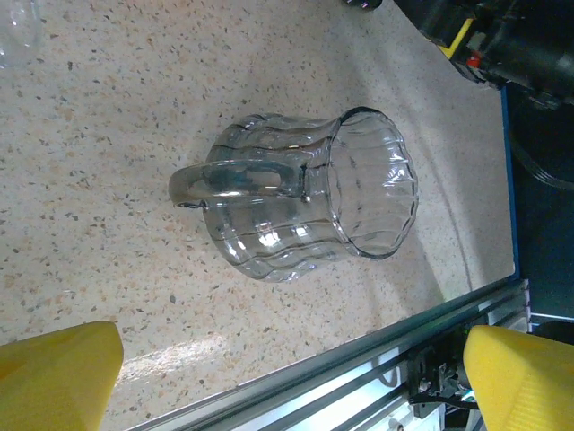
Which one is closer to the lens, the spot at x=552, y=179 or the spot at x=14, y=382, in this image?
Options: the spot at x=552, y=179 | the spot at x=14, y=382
the spot at x=14, y=382
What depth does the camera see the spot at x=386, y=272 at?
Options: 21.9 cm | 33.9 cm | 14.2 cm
33.9 cm
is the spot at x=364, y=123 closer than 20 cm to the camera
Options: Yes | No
Yes
